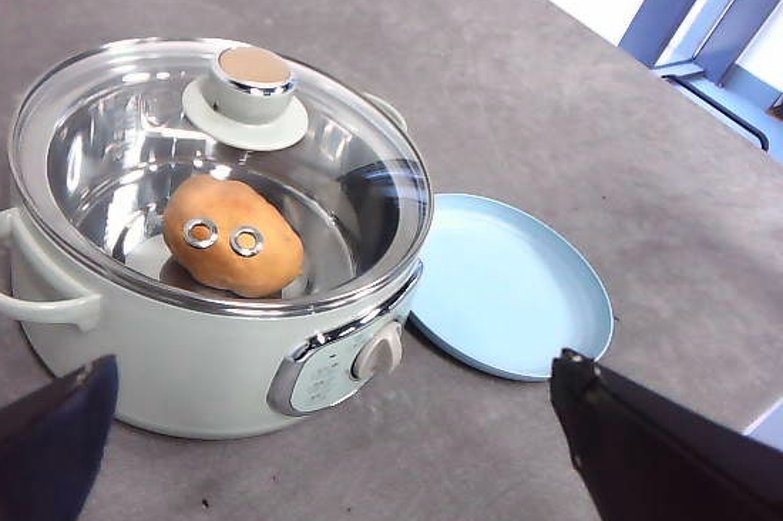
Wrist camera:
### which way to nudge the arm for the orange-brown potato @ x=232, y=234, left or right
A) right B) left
B) left

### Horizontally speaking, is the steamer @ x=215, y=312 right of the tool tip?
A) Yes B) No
B) No

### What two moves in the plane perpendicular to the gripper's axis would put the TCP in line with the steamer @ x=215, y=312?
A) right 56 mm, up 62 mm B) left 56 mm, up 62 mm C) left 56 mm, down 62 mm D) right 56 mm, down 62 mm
C) left 56 mm, down 62 mm

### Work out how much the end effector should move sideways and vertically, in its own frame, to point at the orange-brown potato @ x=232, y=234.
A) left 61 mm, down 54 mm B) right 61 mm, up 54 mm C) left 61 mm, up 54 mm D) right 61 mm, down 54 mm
A) left 61 mm, down 54 mm

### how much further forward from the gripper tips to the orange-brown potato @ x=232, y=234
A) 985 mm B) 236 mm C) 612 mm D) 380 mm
B) 236 mm

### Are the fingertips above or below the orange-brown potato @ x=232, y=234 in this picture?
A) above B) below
B) below

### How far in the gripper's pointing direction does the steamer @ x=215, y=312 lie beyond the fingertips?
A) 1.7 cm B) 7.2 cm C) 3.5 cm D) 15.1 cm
D) 15.1 cm

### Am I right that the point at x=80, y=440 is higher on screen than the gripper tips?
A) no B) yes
A) no

